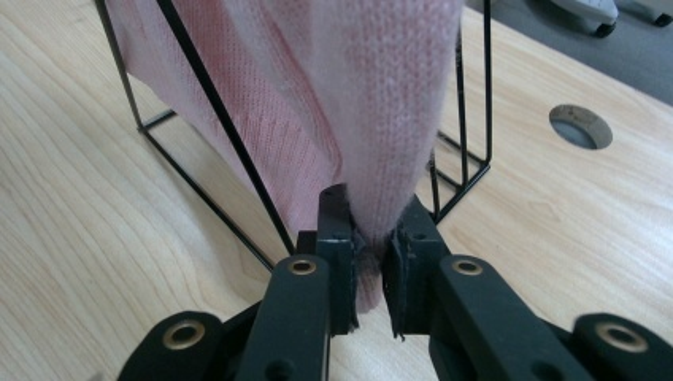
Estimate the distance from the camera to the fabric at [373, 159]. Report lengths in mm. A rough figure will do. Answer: 77 millimeters
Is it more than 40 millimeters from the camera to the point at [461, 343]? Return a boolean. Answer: true
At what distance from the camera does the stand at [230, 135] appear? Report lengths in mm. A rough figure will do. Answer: 127 millimeters
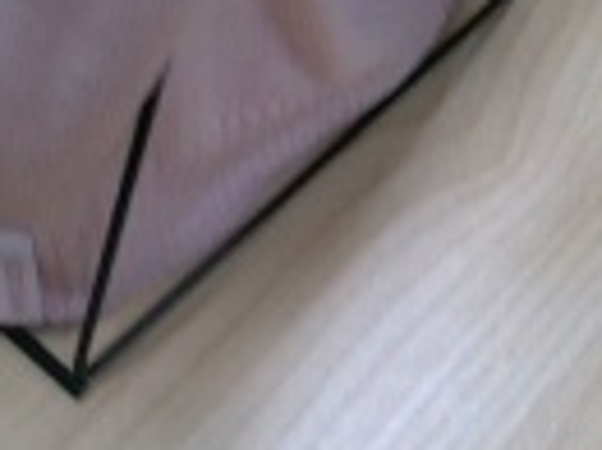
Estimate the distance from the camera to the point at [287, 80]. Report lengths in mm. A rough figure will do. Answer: 250 millimeters
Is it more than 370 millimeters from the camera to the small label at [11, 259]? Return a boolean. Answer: false
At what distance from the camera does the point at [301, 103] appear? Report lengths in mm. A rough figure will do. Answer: 261 millimeters
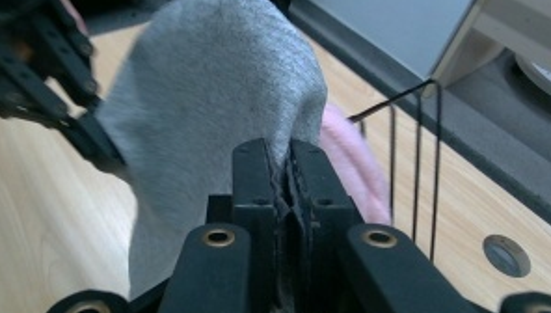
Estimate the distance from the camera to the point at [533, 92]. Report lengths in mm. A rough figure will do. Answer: 1769 millimeters
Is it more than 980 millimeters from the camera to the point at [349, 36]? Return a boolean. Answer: true
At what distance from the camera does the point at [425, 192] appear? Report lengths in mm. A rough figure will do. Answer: 489 millimeters
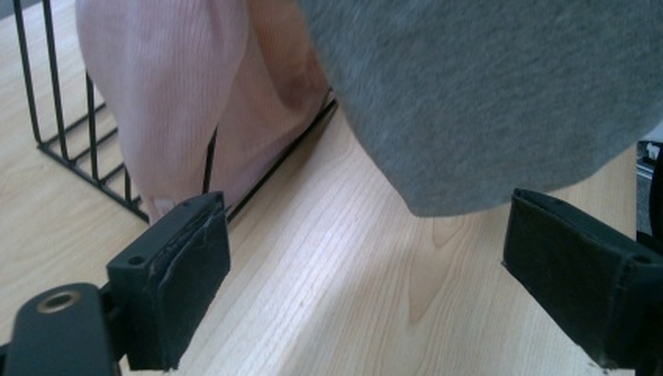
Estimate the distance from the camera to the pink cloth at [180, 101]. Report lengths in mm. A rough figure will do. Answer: 138 millimeters
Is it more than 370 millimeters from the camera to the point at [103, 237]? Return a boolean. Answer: false
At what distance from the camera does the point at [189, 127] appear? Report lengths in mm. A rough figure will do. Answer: 151 millimeters
